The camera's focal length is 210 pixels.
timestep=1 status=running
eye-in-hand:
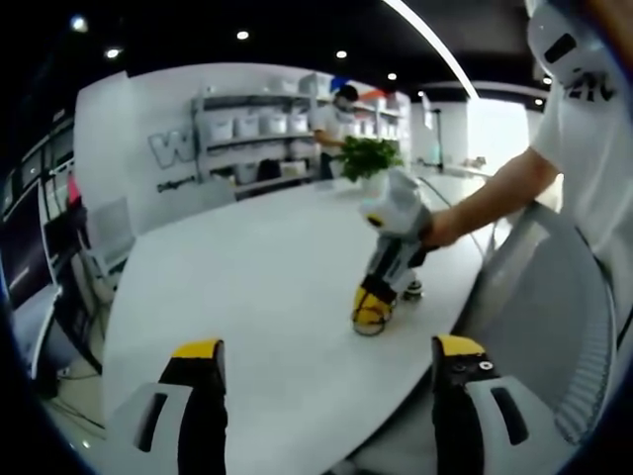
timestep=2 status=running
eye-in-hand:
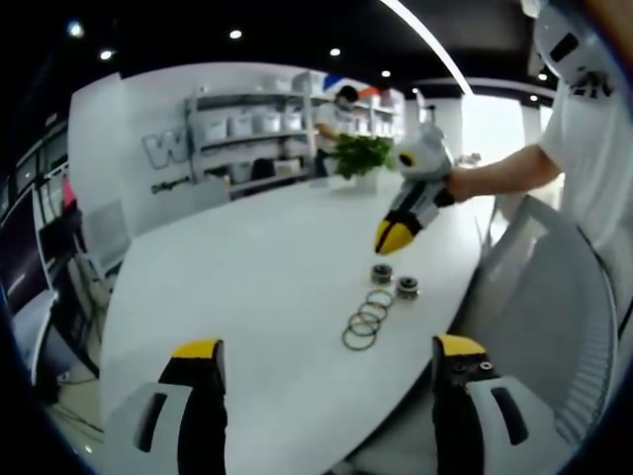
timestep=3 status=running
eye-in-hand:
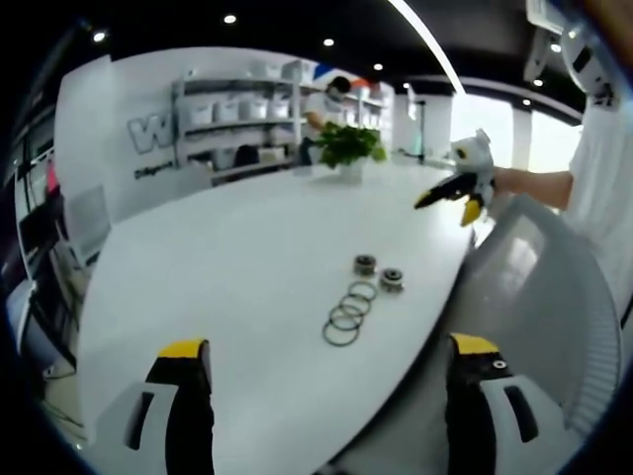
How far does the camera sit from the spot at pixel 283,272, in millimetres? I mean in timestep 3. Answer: Approximately 359 mm
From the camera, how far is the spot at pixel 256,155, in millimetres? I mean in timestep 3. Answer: Approximately 2220 mm
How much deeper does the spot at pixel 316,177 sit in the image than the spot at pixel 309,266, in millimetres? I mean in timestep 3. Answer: Approximately 726 mm
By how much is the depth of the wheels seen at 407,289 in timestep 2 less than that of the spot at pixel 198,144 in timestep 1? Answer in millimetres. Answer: 1744 mm
